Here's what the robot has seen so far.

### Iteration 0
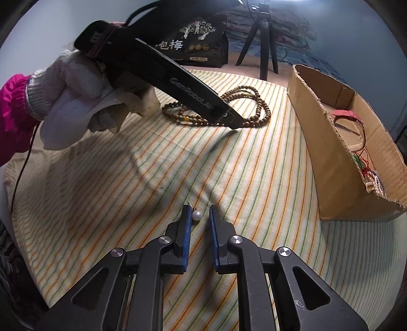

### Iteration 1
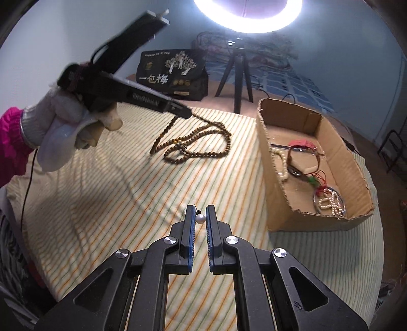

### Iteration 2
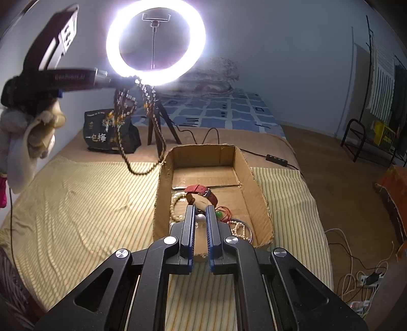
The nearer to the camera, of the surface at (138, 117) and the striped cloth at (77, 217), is the striped cloth at (77, 217).
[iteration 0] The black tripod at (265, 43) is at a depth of 0.232 m.
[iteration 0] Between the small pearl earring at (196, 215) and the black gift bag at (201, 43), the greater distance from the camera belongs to the black gift bag.
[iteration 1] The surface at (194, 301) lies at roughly 0.117 m from the camera.
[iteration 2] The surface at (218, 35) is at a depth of 1.098 m.
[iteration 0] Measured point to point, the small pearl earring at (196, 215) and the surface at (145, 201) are 0.047 m apart.
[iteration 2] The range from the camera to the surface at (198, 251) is 0.231 m.
